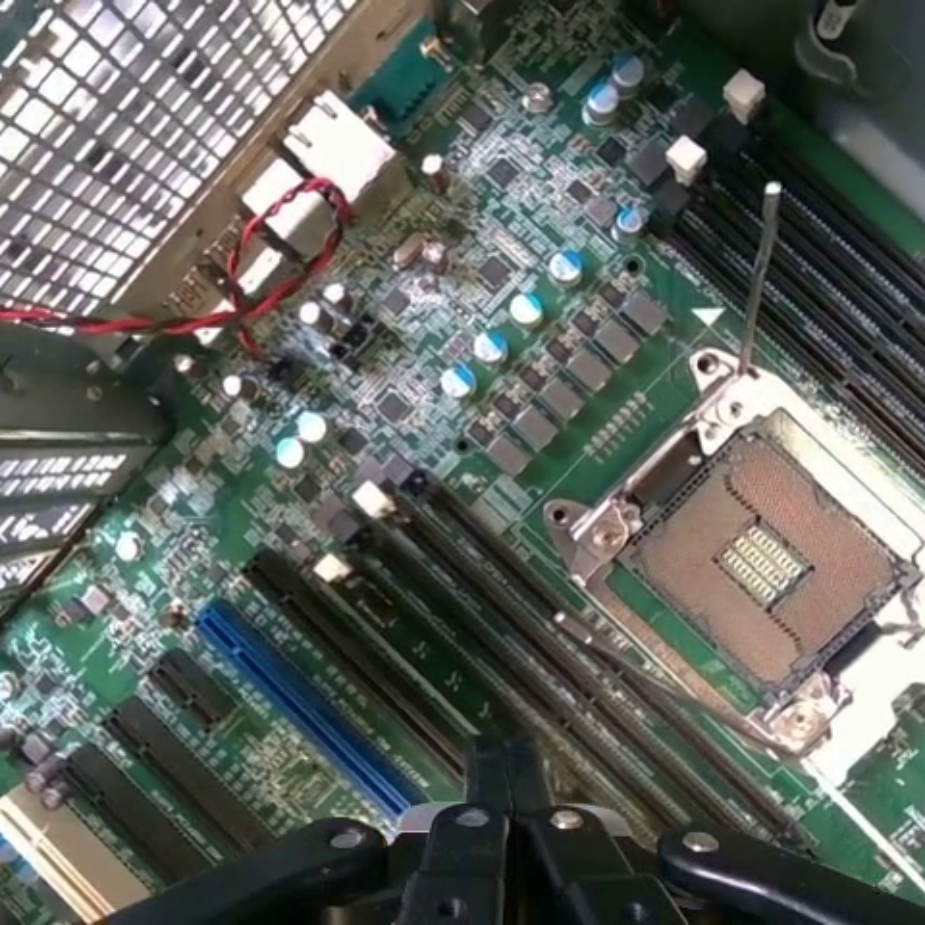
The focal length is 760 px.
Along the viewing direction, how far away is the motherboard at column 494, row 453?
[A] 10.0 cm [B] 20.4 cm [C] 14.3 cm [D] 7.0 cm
B
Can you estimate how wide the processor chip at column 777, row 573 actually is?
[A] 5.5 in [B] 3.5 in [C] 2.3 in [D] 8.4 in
C
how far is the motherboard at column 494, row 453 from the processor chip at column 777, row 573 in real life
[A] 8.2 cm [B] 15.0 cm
A
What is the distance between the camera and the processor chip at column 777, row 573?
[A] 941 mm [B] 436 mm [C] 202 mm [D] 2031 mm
C
